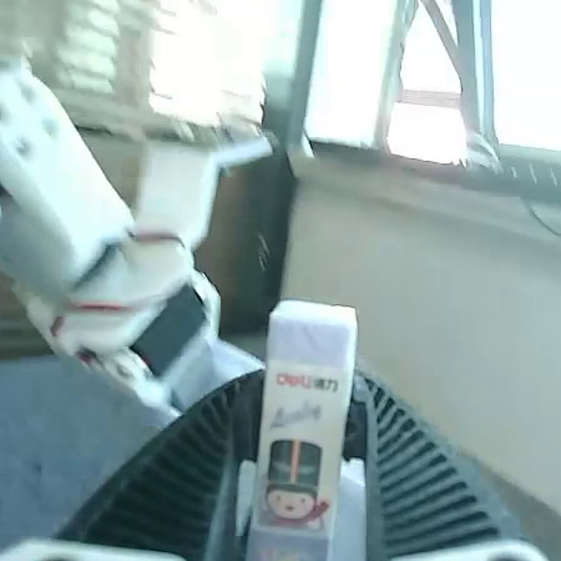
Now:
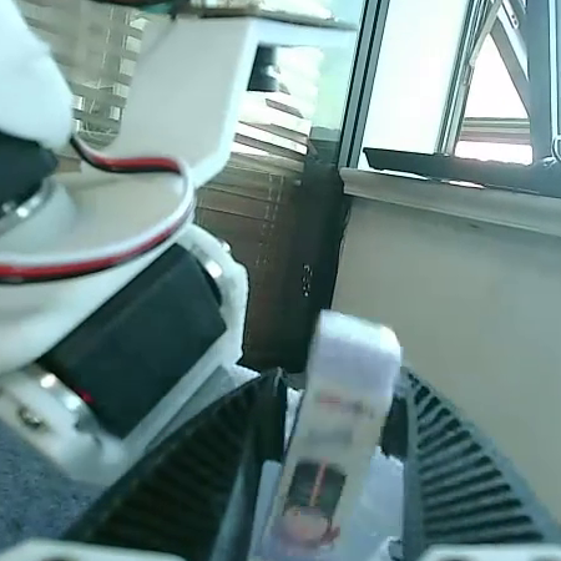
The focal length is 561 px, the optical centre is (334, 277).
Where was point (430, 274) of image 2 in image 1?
[367, 246]
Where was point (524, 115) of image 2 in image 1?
[458, 86]
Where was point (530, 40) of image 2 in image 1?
[460, 21]
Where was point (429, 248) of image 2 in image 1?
[365, 223]
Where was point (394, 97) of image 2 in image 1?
[336, 81]
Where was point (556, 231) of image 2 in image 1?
[462, 215]
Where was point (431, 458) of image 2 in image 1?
on the gripper
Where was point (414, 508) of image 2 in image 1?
on the gripper
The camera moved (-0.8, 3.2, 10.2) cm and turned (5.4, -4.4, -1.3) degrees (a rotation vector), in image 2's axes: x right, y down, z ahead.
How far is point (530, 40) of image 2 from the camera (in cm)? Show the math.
In image 1: (460, 21)
Lens distortion: small
Without the rotation = (460, 21) rotated by (-5.4, 4.4, 1.3) degrees = (506, 81)
Shift in y = 81 - 40 = 41 px
Pixels from centre = 81 - 277 = -196 px
Depth = (focal length * move down - pixels from centre * move ahead) / shift = (561 * 3.2 - (-196) * 10.2) / 41 = (1795.2 - (-1999.2)) / 41 = 3794.4 / 41 = 92.5 cm
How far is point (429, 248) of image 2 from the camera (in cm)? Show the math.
In image 1: (365, 223)
Lens distortion: small
Without the rotation = (365, 223) rotated by (-5.4, 4.4, 1.3) degrees = (409, 277)
Shift in y = 277 - 248 = 29 px
Pixels from centre = 277 - 277 = 0 px
Depth = (focal length * move down - pixels from centre * move ahead) / shift = (561 * 3.2 - 0 * 10.2) / 29 = (1795.2 - 0) / 29 = 1795.2 / 29 = 61.9 cm
